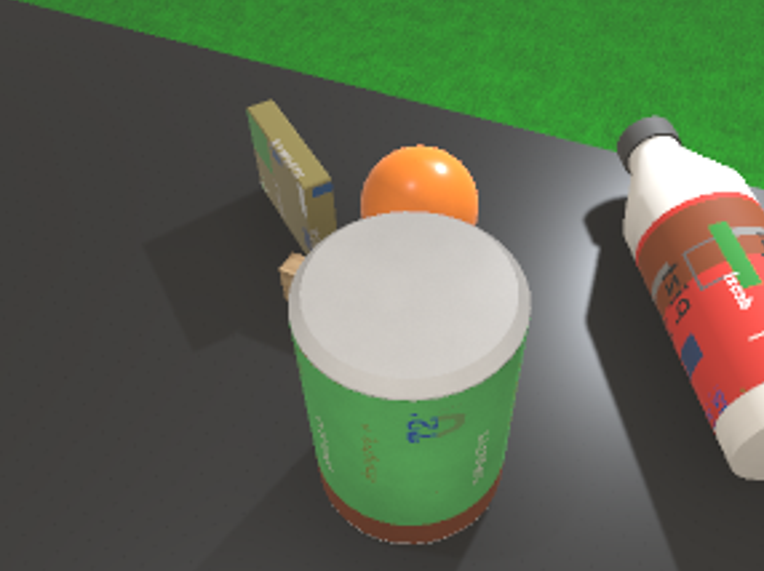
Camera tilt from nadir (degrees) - 41 degrees
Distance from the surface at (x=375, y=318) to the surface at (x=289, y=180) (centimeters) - 15.5 centimeters
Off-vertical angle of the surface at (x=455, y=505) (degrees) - 0 degrees
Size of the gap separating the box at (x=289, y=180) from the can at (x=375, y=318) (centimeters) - 7.9 centimeters
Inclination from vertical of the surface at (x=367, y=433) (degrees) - 0 degrees
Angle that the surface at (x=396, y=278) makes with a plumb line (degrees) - 90 degrees
